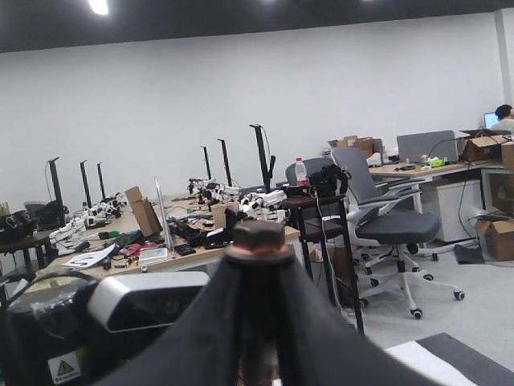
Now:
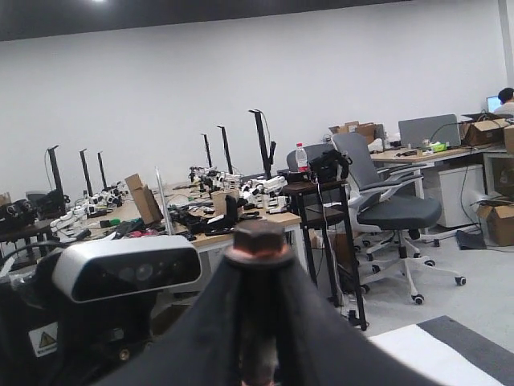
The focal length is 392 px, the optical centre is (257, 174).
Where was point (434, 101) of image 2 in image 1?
[432, 116]
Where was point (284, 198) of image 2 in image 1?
[283, 211]
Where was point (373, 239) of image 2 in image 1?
[372, 252]
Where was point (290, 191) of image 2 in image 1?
[289, 205]
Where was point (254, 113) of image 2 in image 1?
[255, 128]
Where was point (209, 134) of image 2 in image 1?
[208, 147]
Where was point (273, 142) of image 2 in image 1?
[273, 156]
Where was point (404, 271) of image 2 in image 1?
[402, 285]
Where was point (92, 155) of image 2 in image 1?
[92, 166]
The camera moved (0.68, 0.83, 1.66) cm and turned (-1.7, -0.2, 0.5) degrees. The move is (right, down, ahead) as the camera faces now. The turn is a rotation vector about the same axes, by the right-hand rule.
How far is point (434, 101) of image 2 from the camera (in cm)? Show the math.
Match in image 1: (432, 116)
Lens distortion: small
With the camera's turn undone = (432, 116) rotated by (1.7, 0.2, -0.5) degrees = (434, 102)
Disparity in y = 102 − 101 = 1 px, too small to triangulate
Depth by eye ≈ 468.2 cm
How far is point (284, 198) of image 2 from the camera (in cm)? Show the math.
Match in image 1: (283, 211)
Lens distortion: small
With the camera's turn undone = (283, 211) rotated by (1.7, 0.2, -0.5) degrees = (285, 199)
Disparity in x = 285 − 284 = 1 px, too small to triangulate
Depth by eye ≈ 203.5 cm
